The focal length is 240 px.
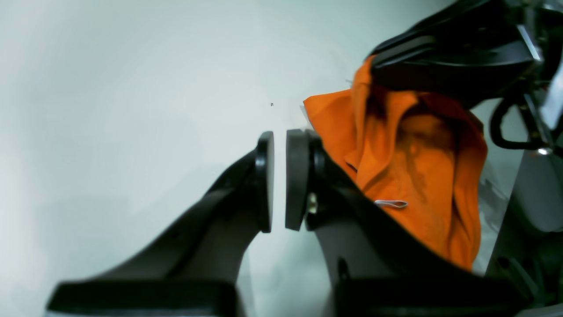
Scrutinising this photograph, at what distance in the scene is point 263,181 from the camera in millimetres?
92

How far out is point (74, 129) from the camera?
0.558 ft

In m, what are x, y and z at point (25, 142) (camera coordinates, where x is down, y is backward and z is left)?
(-0.012, -0.156, 0.174)

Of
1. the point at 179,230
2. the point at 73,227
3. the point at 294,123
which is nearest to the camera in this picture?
the point at 179,230

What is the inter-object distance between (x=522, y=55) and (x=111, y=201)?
0.289 metres

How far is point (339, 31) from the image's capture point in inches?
13.94

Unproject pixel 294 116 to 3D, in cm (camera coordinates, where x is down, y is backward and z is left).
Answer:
(-4.8, -25.7, -0.8)

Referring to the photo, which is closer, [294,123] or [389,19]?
[294,123]

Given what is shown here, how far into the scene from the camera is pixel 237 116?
22.8cm

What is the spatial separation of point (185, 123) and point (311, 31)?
0.729ft

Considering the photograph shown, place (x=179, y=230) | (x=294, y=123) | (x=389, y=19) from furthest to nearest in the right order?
(x=389, y=19), (x=294, y=123), (x=179, y=230)

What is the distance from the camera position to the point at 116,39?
0.675ft

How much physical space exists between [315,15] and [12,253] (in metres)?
0.390

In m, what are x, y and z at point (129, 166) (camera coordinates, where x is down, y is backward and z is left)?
(0.004, -0.177, 0.116)

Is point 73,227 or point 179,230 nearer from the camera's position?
point 179,230

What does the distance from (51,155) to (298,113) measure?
8.08 inches

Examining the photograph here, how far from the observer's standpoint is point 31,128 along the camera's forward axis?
16.0 cm

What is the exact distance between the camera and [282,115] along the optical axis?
251 mm

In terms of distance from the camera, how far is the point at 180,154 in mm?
194

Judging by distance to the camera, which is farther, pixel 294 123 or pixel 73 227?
pixel 294 123

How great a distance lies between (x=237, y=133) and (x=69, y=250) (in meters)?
0.143

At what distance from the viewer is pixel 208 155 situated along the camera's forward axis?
0.204 m

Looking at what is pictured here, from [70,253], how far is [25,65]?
14.2cm
